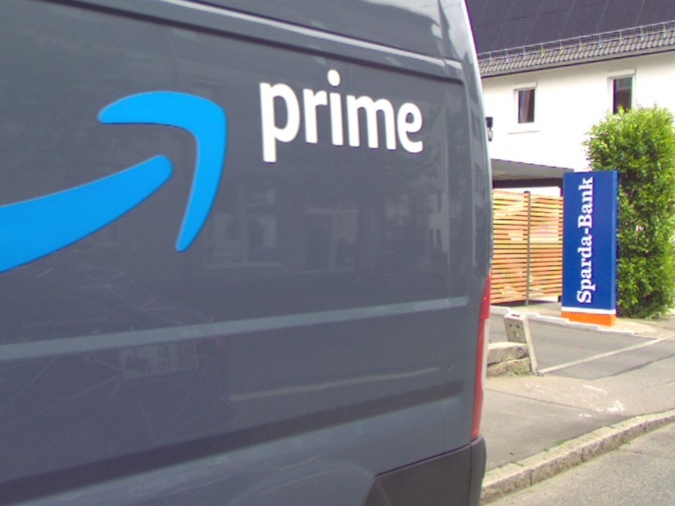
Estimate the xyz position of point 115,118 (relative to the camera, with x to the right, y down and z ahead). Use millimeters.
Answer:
(-458, -269, 1553)

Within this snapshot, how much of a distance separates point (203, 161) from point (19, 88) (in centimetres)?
53

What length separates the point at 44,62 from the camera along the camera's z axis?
4.54 feet

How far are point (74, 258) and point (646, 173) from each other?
14697 millimetres

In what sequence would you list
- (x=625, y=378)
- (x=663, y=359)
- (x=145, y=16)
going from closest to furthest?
(x=145, y=16)
(x=625, y=378)
(x=663, y=359)

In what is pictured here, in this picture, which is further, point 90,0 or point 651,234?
point 651,234

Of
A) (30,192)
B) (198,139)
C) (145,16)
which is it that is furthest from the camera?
(198,139)

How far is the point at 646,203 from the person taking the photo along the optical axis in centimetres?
1530

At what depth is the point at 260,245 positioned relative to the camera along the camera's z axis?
6.06 feet

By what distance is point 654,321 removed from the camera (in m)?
14.2

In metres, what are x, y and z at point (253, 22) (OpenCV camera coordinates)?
(-0.21, -0.54, 1.89)

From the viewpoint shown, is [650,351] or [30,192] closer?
[30,192]

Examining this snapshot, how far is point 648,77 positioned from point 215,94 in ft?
86.2

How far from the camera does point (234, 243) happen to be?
183 centimetres

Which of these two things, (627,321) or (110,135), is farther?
(627,321)

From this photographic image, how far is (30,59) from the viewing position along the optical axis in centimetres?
136

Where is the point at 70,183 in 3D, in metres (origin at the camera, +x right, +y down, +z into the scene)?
(-0.54, -0.14, 1.51)

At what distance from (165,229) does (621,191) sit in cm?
1427

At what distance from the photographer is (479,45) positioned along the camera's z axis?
8.77 feet

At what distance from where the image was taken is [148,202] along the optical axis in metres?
1.69

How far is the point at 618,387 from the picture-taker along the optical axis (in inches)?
336

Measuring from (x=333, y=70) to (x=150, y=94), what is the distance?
1.89ft

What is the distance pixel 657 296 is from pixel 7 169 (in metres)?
15.2
